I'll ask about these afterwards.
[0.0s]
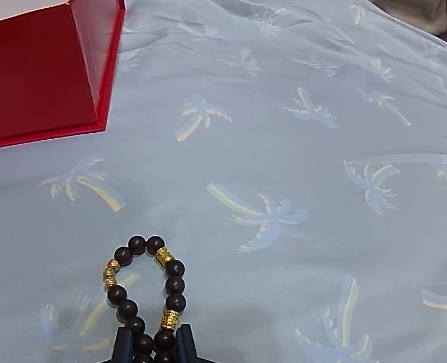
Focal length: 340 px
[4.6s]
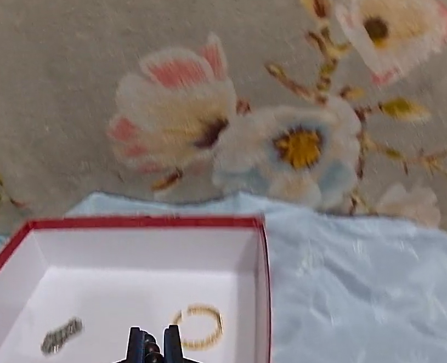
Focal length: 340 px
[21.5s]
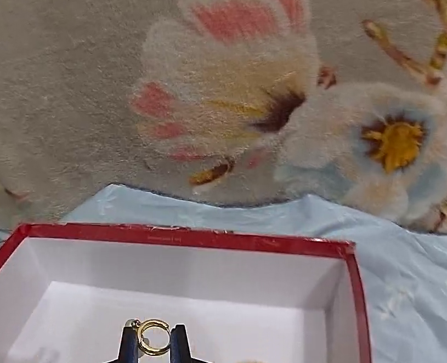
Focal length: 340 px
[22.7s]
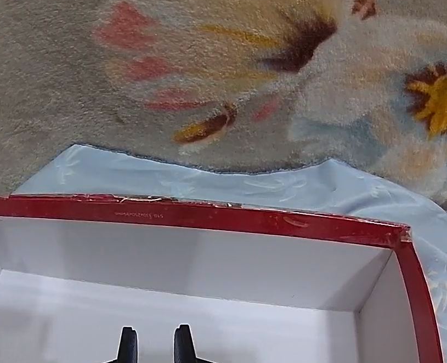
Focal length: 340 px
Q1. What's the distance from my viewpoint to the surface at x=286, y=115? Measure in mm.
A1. 261 millimeters.

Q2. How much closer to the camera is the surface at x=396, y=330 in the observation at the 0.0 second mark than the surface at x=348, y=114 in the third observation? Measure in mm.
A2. 176 millimeters.

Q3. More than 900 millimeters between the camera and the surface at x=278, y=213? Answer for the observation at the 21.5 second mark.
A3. No.

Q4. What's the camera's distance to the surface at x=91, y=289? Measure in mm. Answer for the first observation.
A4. 131 millimeters.

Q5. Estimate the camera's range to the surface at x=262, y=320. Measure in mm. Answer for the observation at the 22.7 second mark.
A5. 227 millimeters.

